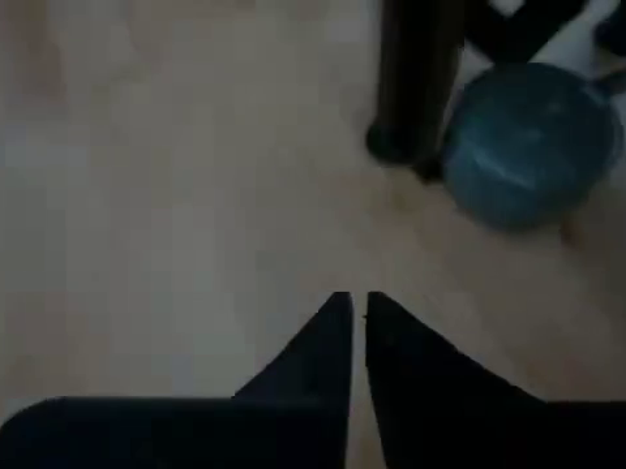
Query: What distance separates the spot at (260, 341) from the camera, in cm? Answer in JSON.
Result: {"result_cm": 16.4}
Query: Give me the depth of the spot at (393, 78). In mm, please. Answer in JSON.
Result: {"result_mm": 141}
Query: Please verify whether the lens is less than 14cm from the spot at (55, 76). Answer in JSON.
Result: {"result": false}
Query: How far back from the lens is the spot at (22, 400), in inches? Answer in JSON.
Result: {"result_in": 6.4}
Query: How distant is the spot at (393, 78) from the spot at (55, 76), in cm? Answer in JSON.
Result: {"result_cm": 20.6}
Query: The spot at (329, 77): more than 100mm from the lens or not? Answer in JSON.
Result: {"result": true}
